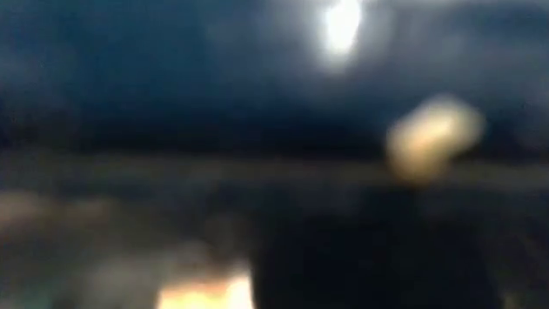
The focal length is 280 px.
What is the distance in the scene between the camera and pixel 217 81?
1.63 inches

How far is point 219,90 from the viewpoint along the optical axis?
1.64 inches

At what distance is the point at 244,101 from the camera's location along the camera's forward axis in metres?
0.042

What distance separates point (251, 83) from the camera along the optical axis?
0.137 feet

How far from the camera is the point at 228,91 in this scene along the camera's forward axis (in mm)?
42
